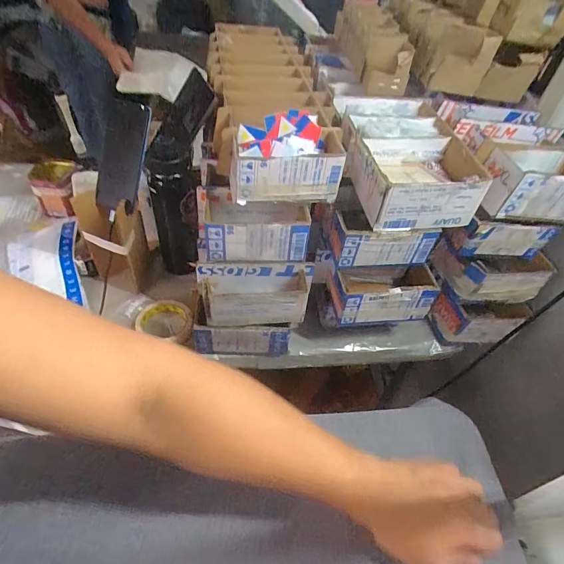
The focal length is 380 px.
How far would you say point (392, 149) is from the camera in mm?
582

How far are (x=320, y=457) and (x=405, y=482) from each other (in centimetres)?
9.5

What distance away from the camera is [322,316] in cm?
67.9

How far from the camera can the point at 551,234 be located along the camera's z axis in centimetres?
59.9

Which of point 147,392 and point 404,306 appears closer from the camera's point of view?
point 147,392

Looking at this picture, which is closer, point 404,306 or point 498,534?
point 498,534

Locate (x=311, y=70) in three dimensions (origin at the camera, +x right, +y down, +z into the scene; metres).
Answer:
(0.064, -0.456, 0.808)

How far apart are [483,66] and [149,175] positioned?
58.4cm

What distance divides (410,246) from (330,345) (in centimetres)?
23.0

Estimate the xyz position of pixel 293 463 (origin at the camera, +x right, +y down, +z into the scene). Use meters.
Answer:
(0.010, 0.152, 0.313)

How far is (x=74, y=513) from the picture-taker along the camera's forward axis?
0.36 metres

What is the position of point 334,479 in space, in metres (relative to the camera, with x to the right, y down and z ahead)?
(0.045, 0.171, 0.324)

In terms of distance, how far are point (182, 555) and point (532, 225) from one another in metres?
0.63

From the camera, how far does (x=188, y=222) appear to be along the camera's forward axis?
666mm

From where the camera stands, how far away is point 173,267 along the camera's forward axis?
0.77m

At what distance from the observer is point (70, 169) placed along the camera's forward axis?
86.6 cm

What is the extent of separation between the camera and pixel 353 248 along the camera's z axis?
55.5 centimetres

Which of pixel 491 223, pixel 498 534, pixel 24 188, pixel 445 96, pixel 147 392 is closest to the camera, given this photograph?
pixel 147 392

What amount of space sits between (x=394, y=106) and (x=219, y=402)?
0.57 metres

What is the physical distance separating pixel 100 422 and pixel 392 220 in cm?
43.6

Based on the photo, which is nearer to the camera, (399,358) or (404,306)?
(404,306)

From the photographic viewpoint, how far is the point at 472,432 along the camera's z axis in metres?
0.45

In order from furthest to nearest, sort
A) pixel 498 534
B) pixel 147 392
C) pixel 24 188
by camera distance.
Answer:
pixel 24 188 > pixel 498 534 > pixel 147 392
